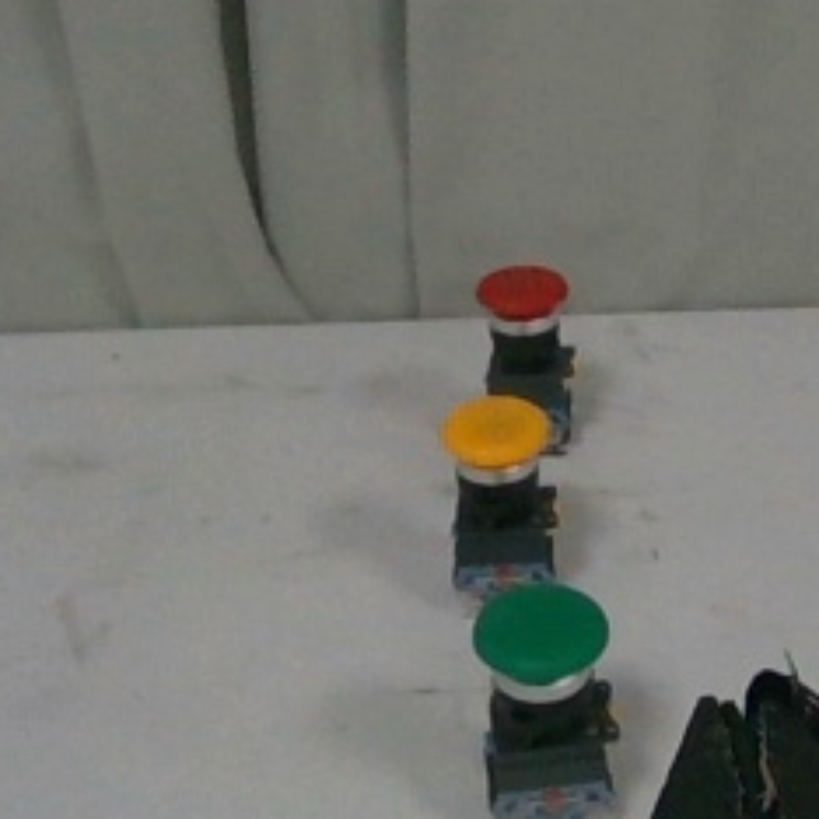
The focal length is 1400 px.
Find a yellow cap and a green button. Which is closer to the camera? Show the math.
Yellow cap: pixel (488, 432), depth: about 48.4 cm
Green button: pixel (544, 631), depth: about 39.3 cm
Compare the depths: 39.3 < 48.4
Answer: green button
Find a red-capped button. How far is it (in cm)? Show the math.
Pixel: (512, 292)
Opposite edges: (477, 294), (568, 294)
Size in the image = 568 - 477 = 91 px
Actual size: about 3.7 cm
Distance from the camera = focal length * actual size / size in the image = 1400 * 3.7 / 91 = 56.9 cm
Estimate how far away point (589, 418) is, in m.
0.63
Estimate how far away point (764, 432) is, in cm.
61.6
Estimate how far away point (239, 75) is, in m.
0.63
